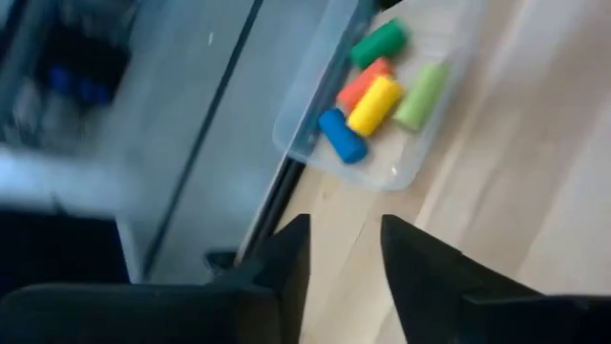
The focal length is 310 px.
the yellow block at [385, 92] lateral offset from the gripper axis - Right: 6.7cm
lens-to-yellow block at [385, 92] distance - 31.3cm
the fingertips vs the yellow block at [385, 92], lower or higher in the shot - Lower
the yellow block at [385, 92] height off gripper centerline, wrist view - Up: 2.8cm
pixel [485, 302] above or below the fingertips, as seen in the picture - Below
